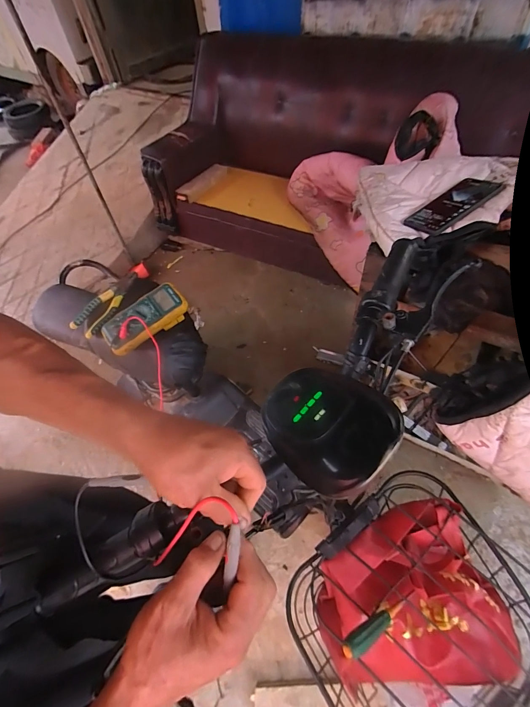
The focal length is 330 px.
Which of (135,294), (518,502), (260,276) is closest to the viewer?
(135,294)

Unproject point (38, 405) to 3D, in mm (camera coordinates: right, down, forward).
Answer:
(-198, 46, 286)

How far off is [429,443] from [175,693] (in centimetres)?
115.0

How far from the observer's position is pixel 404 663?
18.58 inches

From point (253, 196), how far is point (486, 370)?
1546 mm

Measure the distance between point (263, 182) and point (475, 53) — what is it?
3.396 feet

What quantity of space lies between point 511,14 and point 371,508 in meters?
1.908

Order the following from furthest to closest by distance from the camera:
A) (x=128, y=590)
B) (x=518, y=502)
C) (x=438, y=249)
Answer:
(x=518, y=502) → (x=438, y=249) → (x=128, y=590)

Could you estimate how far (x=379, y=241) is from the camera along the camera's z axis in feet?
2.060

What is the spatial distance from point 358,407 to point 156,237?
78.92 inches

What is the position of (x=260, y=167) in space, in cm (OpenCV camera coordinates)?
(-2.4, -110.2, 194.1)

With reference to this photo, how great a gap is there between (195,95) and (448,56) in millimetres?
1236

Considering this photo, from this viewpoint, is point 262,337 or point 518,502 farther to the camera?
point 262,337

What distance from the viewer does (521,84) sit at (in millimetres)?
1246

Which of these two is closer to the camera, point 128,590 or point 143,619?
point 143,619

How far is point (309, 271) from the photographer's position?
1668mm

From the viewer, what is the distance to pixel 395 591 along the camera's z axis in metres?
0.491

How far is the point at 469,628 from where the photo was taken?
512 mm

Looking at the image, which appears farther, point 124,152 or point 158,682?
point 124,152

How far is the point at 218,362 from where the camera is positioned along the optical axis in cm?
159.3

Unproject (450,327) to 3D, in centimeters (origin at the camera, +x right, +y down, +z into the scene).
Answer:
(35.2, -4.9, 62.3)

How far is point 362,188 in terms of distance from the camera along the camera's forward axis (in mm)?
681

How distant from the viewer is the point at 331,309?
1.708 m
